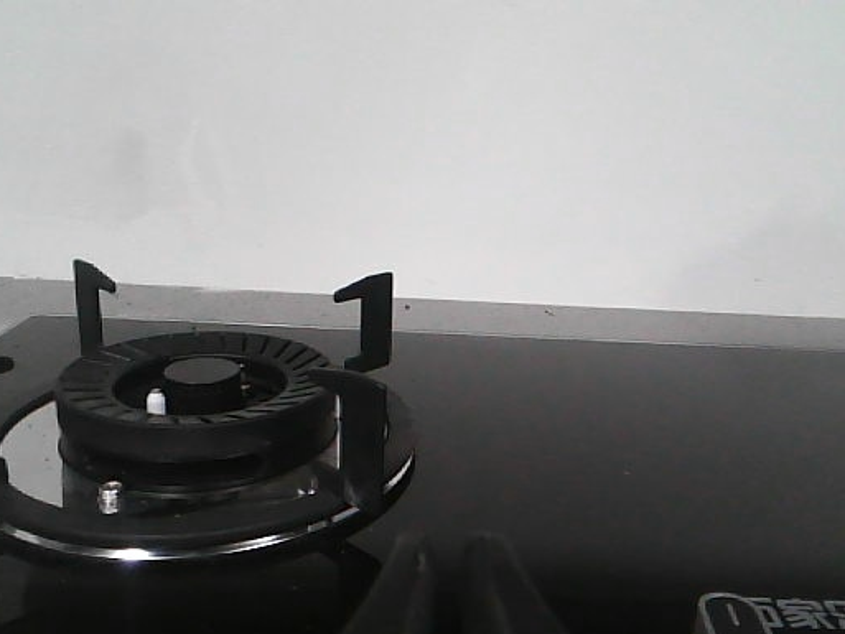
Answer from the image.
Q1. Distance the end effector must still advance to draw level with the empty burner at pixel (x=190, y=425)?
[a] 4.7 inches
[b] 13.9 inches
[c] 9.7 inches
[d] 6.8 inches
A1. d

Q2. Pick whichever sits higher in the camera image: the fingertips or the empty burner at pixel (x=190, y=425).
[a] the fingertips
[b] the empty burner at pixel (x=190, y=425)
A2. b

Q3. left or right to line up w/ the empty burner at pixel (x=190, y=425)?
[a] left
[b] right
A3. a

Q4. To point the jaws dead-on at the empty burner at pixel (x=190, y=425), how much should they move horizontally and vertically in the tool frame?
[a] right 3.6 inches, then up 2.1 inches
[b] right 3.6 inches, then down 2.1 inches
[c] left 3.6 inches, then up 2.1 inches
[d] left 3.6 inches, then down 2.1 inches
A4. d

